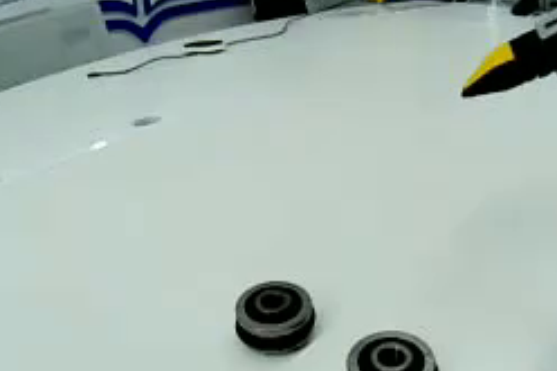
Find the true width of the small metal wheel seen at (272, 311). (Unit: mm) 40 millimetres.
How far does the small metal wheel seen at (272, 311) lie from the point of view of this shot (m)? 0.243 metres.
